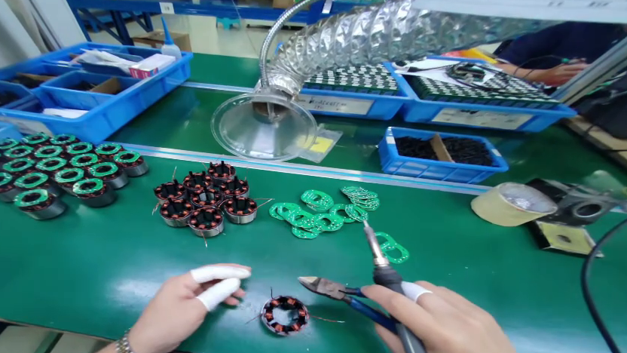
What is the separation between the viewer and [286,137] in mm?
518

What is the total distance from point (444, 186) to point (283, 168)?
0.31m

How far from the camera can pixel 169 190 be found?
0.35 metres

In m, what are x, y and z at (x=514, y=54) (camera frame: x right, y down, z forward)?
(0.746, -0.604, 1.309)

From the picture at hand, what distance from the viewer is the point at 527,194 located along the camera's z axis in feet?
1.66

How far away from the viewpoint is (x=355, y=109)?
2.338 feet

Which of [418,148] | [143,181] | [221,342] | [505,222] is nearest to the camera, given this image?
[221,342]

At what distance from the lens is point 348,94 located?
689mm

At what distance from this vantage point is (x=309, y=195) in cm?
42.1

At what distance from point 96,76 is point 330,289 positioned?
2.715 feet

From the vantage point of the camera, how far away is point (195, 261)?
27.7cm

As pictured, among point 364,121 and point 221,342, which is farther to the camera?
point 364,121

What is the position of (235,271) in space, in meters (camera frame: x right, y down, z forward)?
(-0.079, 0.130, 0.219)

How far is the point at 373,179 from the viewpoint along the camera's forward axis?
0.51m

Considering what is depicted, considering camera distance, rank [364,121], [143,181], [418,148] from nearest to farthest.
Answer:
[143,181] < [418,148] < [364,121]

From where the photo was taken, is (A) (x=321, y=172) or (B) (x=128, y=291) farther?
(A) (x=321, y=172)

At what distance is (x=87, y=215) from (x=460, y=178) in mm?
700

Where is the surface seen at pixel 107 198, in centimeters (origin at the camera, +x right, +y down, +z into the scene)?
(-33.9, 4.1, 32.5)

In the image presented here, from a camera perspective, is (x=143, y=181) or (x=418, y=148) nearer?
(x=143, y=181)

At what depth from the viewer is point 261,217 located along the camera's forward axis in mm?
370

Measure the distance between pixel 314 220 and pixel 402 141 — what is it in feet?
1.09

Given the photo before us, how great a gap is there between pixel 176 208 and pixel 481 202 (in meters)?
0.51

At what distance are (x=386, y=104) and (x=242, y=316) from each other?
2.288 feet
